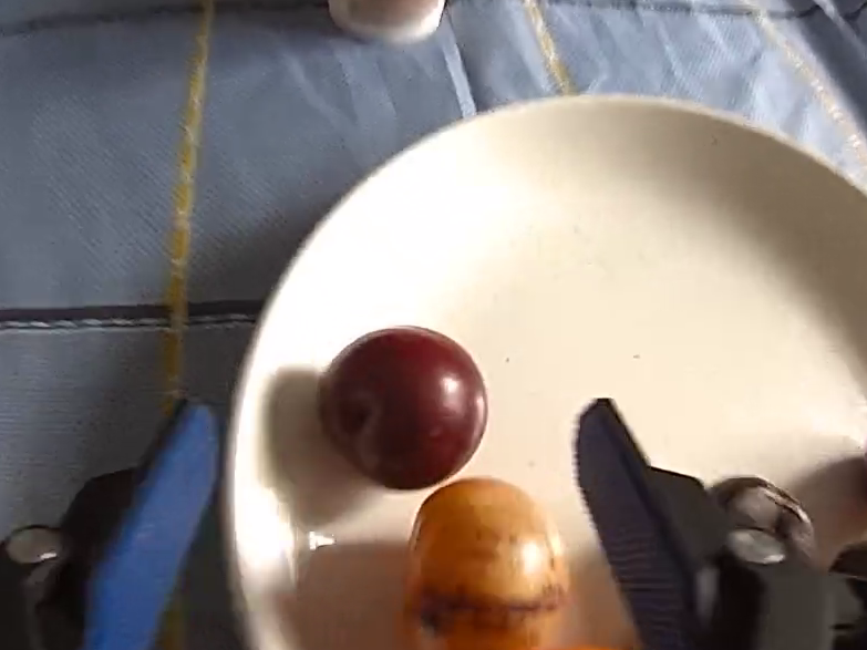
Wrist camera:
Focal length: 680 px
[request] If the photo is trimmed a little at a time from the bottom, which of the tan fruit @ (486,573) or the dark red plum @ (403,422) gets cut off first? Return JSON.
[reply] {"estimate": "the tan fruit"}
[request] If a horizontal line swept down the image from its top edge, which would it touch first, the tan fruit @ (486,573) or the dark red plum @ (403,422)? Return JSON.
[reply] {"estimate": "the dark red plum"}
